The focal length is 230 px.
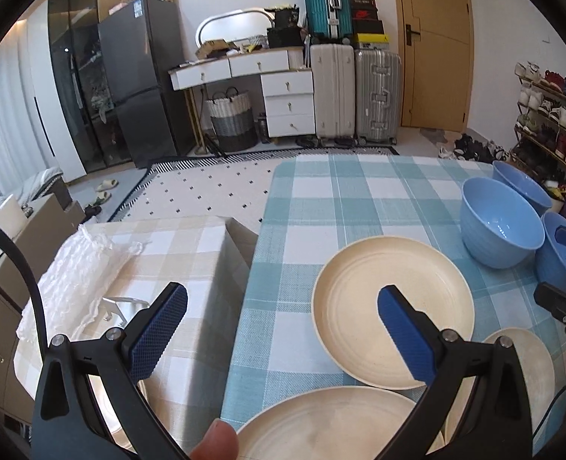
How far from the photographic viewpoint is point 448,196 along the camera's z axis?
0.473 metres

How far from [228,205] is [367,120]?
1.451 metres

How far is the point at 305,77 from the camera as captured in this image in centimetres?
161.8

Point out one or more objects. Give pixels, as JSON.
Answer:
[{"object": "bubble-wrap bag", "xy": [81, 268]}]

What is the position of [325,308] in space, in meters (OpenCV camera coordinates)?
(0.058, 0.106, 0.298)

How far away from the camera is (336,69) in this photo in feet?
5.071

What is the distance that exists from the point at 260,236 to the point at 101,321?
17.61 inches

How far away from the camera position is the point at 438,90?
80.12 inches

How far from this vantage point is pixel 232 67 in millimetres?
1549

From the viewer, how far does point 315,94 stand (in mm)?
1716

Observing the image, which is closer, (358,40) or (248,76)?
(358,40)

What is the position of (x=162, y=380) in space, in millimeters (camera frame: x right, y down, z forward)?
(-223, 284, 321)

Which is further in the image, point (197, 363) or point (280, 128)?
point (280, 128)

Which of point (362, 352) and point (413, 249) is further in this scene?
point (413, 249)

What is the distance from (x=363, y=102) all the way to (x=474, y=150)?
1.278 m

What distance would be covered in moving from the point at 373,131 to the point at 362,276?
6.534 ft

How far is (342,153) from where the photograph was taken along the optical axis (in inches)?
74.04

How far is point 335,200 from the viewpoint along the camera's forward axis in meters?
0.497
